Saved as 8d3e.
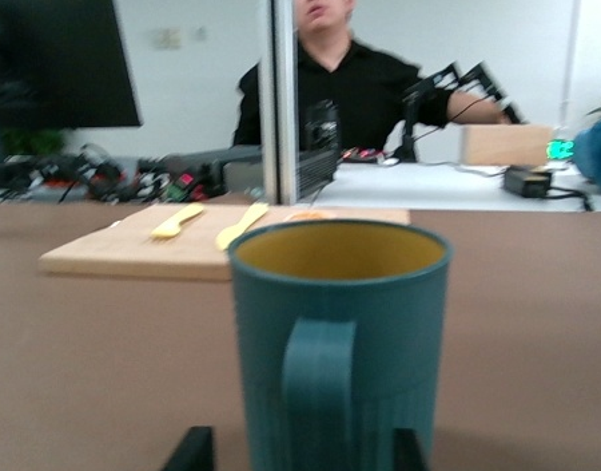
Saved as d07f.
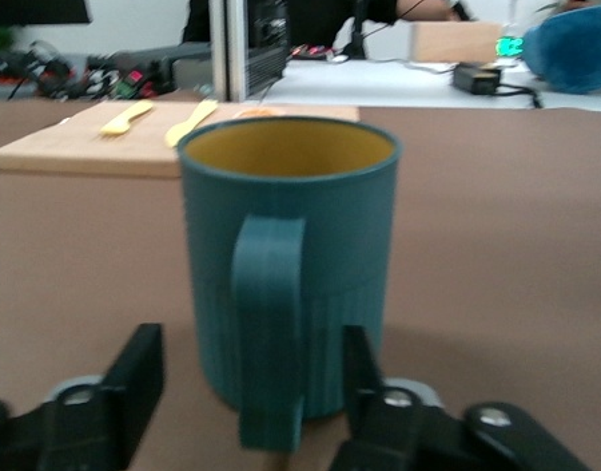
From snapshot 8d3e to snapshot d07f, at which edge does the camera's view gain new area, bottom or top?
bottom
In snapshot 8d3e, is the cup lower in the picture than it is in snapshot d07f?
yes
